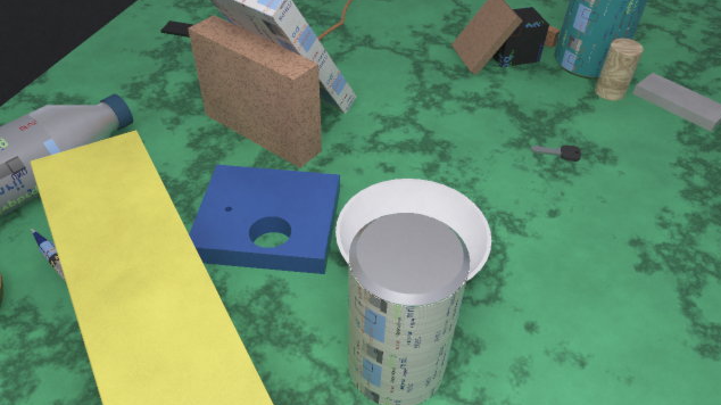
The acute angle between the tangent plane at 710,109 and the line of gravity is 90 deg.
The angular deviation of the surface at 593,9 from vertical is 0 deg.
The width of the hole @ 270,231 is 1.3 inches.
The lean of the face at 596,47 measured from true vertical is 0 deg.
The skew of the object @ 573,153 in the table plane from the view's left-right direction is 9 deg.
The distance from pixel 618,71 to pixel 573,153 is 4.4 inches.
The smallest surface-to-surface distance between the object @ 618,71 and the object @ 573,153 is 3.8 inches.
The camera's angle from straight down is 45 deg.
